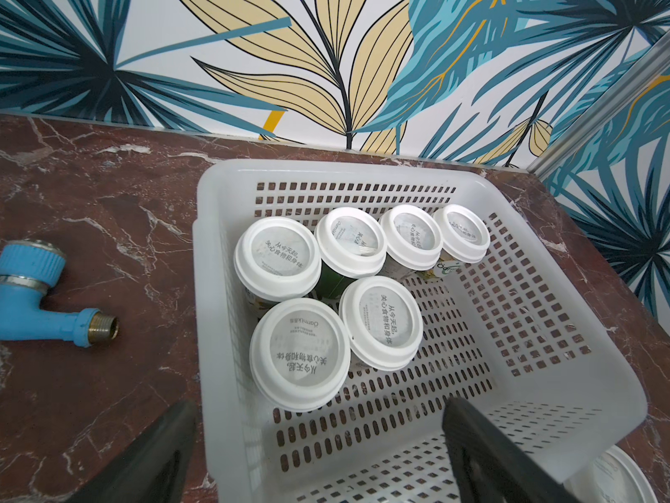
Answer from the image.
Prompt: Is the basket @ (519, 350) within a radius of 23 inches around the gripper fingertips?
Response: Yes

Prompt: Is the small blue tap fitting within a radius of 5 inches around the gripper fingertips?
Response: No

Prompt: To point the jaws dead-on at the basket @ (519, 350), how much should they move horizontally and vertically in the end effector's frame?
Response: Right by 8.9 inches; down by 5.9 inches

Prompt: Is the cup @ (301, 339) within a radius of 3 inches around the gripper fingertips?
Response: No

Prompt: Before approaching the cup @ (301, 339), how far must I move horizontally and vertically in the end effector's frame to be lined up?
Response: Left by 0.5 inches; down by 2.3 inches

